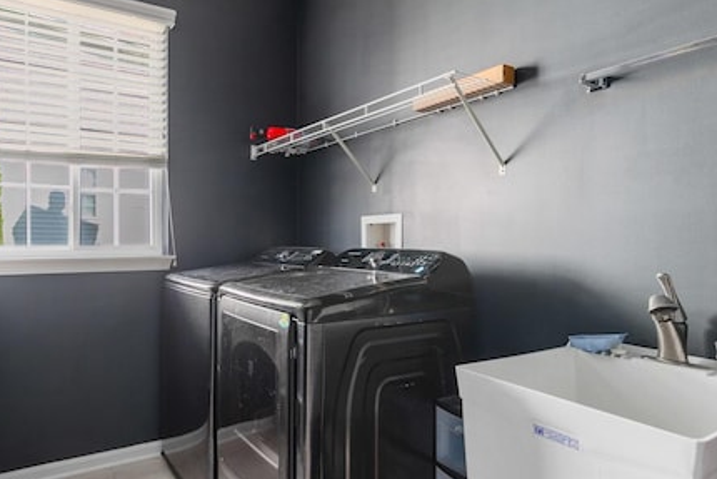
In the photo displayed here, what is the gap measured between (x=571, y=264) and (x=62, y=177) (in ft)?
7.86

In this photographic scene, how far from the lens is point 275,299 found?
4.91 ft

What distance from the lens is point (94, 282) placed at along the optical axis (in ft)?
7.80

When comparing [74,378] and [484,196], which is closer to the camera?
[484,196]

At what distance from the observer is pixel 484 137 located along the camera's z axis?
1.88 m

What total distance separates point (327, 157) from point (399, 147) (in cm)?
61

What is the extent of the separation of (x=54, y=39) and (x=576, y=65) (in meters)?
2.39

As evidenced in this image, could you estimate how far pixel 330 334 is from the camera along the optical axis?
1.39 meters

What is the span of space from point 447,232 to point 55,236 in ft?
6.54

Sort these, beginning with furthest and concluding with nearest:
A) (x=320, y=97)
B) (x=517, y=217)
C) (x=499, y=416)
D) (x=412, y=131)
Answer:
(x=320, y=97) > (x=412, y=131) > (x=517, y=217) > (x=499, y=416)

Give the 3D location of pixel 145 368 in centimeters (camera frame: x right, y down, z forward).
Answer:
(-119, 72, 252)

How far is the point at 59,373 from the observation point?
227 centimetres

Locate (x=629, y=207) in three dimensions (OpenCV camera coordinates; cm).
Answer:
(80, -9, 153)

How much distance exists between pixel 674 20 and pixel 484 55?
2.15 feet

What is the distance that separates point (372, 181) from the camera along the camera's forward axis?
2510 mm

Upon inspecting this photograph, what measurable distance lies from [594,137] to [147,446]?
2.59 m

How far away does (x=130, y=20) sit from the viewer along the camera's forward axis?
247 cm

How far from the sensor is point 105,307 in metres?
2.41

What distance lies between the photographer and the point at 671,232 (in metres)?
1.45

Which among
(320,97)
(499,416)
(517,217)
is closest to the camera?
(499,416)

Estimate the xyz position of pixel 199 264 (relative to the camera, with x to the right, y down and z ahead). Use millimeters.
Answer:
(-943, 148, 2699)

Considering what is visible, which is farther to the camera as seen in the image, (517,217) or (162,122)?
(162,122)
